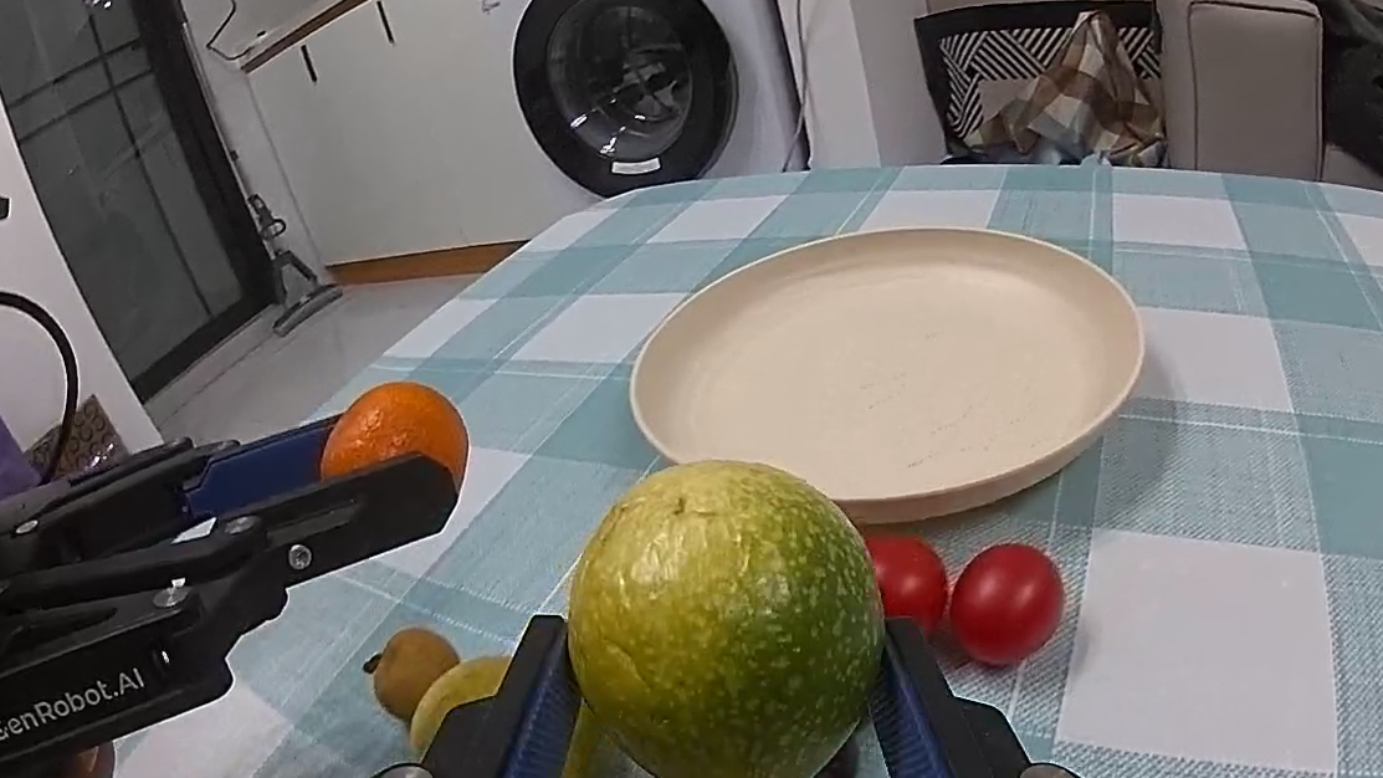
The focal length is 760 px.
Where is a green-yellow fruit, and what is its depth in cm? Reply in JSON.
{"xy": [725, 600], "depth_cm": 9.2}
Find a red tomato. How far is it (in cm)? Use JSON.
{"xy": [1008, 600], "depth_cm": 17.0}
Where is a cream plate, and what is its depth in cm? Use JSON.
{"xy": [918, 370], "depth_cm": 29.1}
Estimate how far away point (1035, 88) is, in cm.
133.3
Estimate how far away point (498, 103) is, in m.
1.539
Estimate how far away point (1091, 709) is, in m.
0.165
